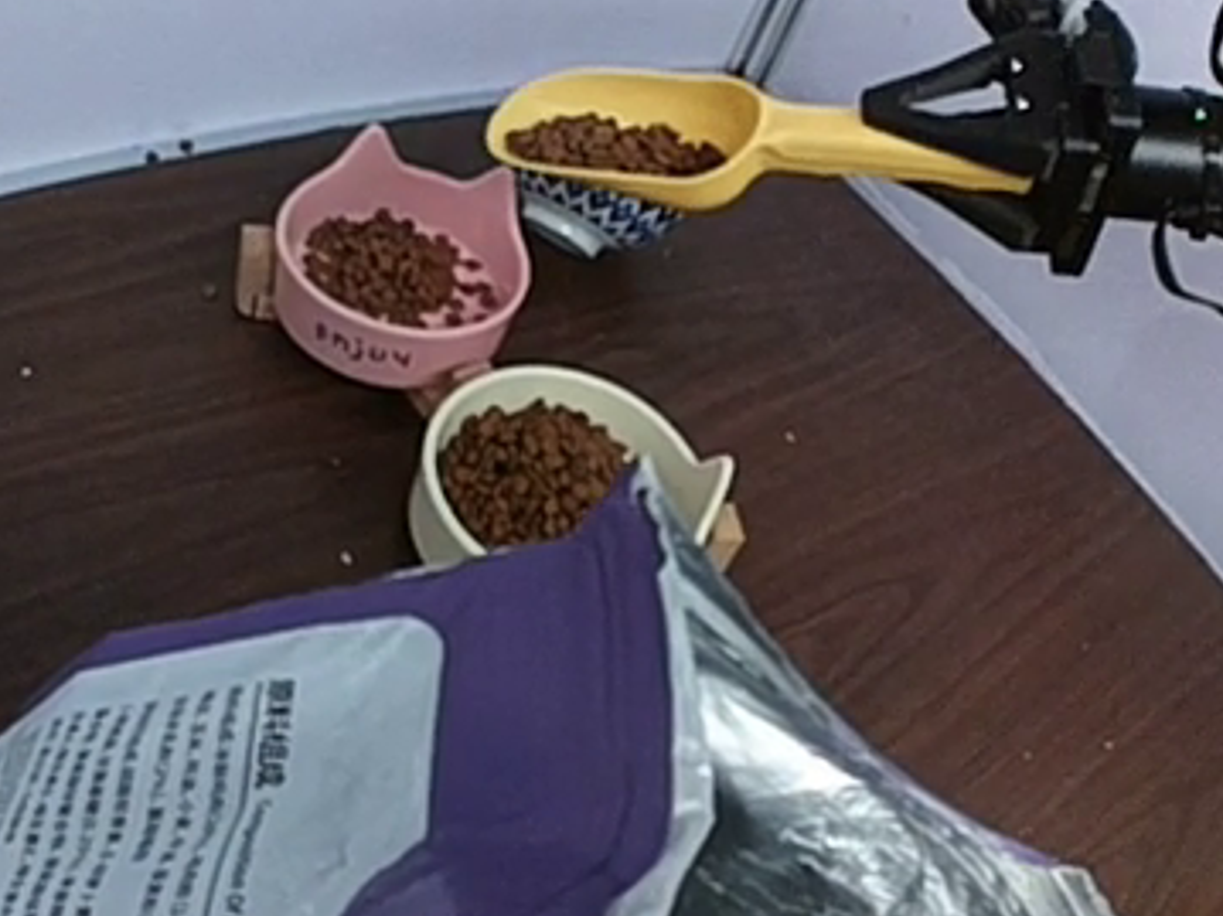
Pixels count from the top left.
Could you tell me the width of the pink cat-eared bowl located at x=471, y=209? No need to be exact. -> Approximately 5 inches
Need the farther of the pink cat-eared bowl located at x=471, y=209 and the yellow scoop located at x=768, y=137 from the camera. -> The pink cat-eared bowl
